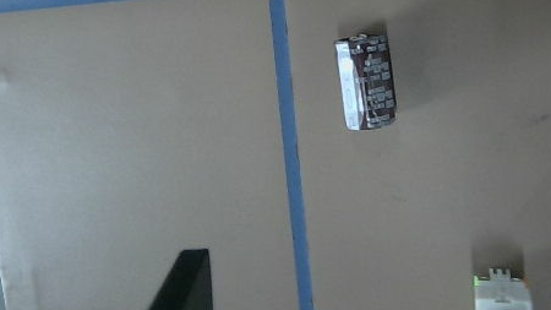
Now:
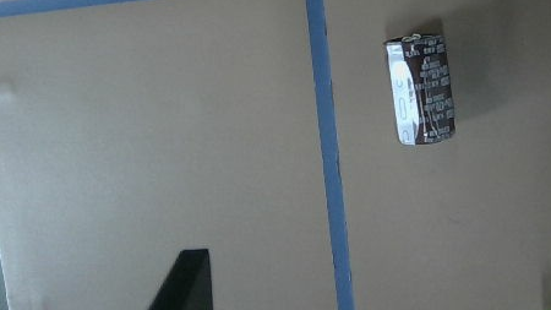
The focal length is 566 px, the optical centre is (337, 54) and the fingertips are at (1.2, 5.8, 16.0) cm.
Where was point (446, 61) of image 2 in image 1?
[388, 58]
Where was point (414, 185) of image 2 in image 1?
[361, 166]
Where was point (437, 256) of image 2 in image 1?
[382, 229]
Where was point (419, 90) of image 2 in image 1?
[362, 82]
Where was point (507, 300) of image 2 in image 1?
[442, 267]
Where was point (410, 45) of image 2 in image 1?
[356, 44]
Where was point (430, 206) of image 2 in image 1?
[375, 185]
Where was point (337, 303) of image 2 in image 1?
[295, 271]
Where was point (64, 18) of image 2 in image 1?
[55, 16]
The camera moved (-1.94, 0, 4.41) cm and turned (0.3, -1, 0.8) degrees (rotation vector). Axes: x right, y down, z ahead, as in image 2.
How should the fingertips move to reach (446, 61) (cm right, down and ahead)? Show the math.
Match in image 1: (388, 58)
Lens distortion: small
Without the rotation = (388, 58) rotated by (-0.3, 1, -0.8) degrees = (398, 60)
Disparity in x = 398 - 446 = -48 px
Pixels from centre = 398 - 337 = 61 px
Depth = (focal length × move right - pixels from centre × move ahead) / disparity = (566 × (-1.94) - 61 × 4.41) / (-48) = (-1098.04 - 269.01) / (-48) = -1367.05 / (-48) = 28.5 cm
Right of the camera = (x - centre x) × depth / focal length = (446 - 337) × 28.5 / 566 = 5.5 cm
Down from the camera = (y - centre y) × depth / focal length = (61 - 54) × 28.5 / 566 = 0.4 cm
From the fingertips = (right, down, depth) - fingertips = (5.5, 0.4, 28.5) - (1.2, 5.8, 16.0) = (4.3, -5.4, 12.5) cm
Between the fingers? no
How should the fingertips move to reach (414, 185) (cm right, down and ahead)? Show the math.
Match in image 1: (361, 166)
Lens distortion: small
Without the rotation = (361, 166) rotated by (-0.3, 1, -0.8) degrees = (373, 169)
Disparity in x = 373 - 414 = -41 px
Pixels from centre = 373 - 337 = 36 px
Depth = (focal length × move right - pixels from centre × move ahead) / disparity = (566 × (-1.94) - 36 × 4.41) / (-41) = (-1098.04 - 158.76) / (-41) = -1256.8 / (-41) = 30.7 cm
Right of the camera = (x - centre x) × depth / focal length = (414 - 337) × 30.7 / 566 = 4.2 cm
Down from the camera = (y - centre y) × depth / focal length = (185 - 54) × 30.7 / 566 = 7.1 cm
From the fingertips = (right, down, depth) - fingertips = (4.2, 7.1, 30.7) - (1.2, 5.8, 16.0) = (3.0, 1.3, 14.7) cm
Between the fingers? no
